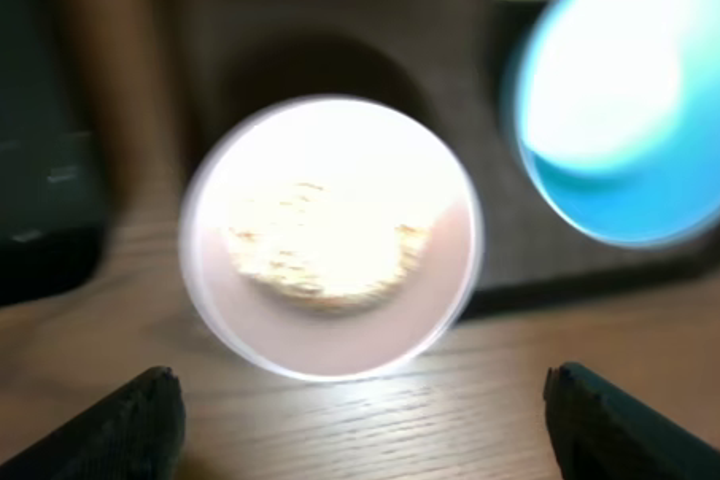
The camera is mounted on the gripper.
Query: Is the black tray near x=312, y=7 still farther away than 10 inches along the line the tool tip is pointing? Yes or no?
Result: No.
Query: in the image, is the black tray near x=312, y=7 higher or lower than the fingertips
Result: Higher.
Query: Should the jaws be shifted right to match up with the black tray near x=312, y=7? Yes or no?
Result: No.
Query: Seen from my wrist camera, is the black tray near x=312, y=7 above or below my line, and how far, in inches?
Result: Up by 2.0 inches.
